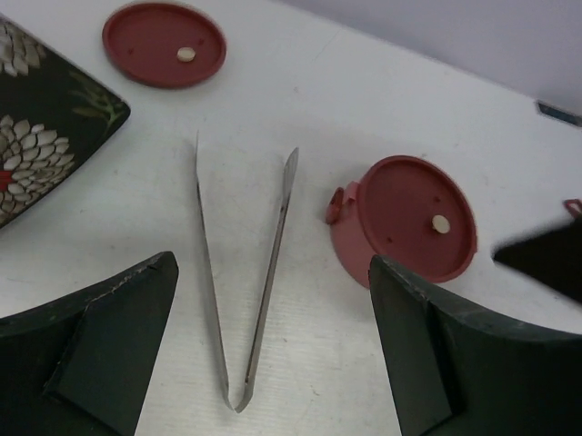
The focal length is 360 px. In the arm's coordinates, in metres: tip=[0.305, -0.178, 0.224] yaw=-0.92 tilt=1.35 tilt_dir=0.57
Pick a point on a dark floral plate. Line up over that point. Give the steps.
Dark floral plate: pixel (59, 113)
Spot straight below the gripper: (200, 332)
Gap right in the picture ~ -0.167 m
Gap up in the picture ~ 0.204 m
Picture right, in the arm's axes = (cos(yaw), sin(yaw)) = (cos(-0.92), sin(-0.92)) = (0.606, -0.796)
Picture up, in the arm's axes = (-sin(yaw), cos(yaw)) = (0.796, 0.606)
Move = gap right * picture right + gap up * picture up = -0.167 * (0.606, -0.796) + 0.204 * (0.796, 0.606) = (0.061, 0.257) m
Goal = tip + move = (0.305, -0.178) + (0.061, 0.257) = (0.366, 0.079) m
Distance to move = sqrt(0.061**2 + 0.257**2) = 0.264 m
Already lined up (within 0.02 m)? 0.264 >= 0.02, so no
